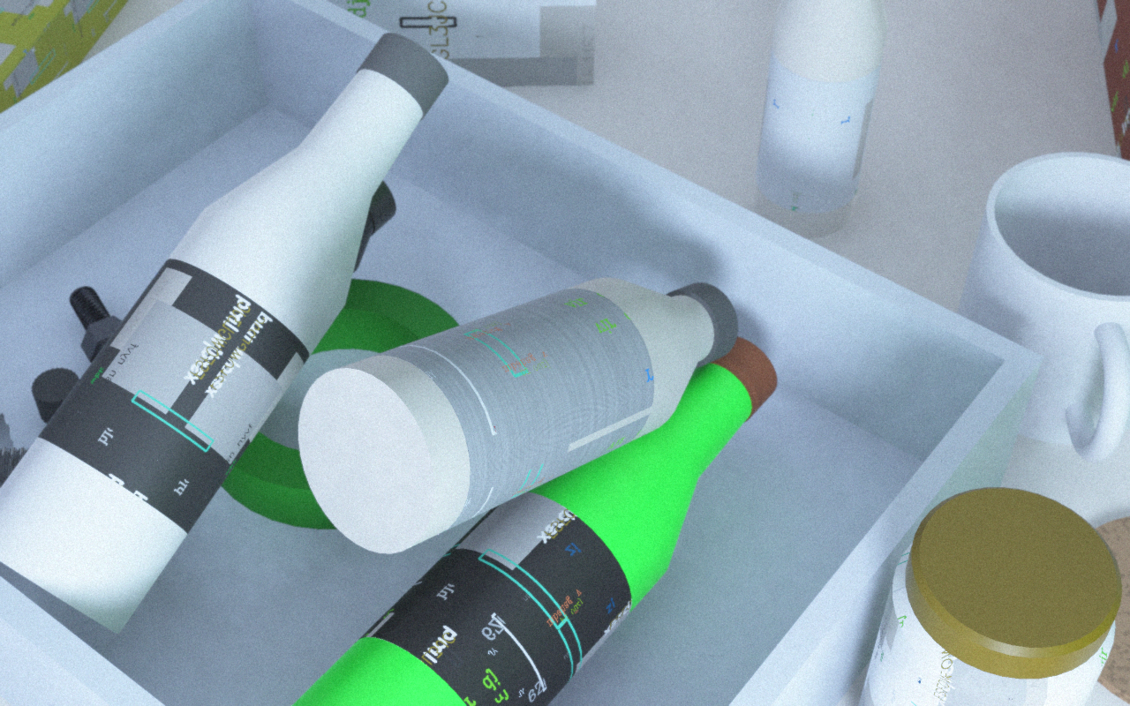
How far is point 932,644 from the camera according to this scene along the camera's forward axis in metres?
0.465

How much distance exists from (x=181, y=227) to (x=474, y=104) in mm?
149

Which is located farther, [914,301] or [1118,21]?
[1118,21]

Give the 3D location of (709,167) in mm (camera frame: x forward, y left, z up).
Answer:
(761, -68, 88)

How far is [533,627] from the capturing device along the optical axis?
0.520m

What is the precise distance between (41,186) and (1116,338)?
0.440 meters

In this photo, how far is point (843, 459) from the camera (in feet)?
2.090

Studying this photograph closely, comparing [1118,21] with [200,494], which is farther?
[1118,21]

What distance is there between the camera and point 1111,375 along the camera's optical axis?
58.2 cm

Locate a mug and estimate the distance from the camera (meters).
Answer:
(1049, 317), 0.603 meters

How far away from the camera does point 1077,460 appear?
0.642m

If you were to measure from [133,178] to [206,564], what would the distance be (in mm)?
215

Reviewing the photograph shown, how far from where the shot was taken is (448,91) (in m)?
0.688

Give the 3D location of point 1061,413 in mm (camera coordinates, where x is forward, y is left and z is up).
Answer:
(635, -195, -24)

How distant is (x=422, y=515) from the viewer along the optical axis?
46.8 centimetres

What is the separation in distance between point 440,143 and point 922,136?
0.776 ft

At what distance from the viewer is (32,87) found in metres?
0.769

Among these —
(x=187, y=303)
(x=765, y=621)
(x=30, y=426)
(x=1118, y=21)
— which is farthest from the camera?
(x=1118, y=21)
